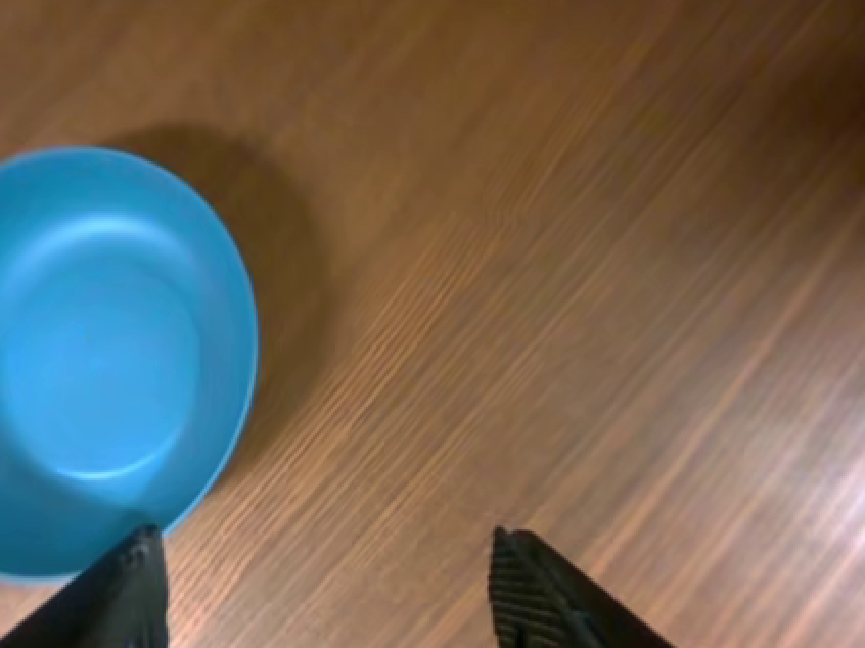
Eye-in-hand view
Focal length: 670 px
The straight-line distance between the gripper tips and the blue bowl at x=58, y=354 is 29.7 cm.
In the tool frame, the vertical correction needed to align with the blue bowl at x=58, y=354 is 9.3 cm down.
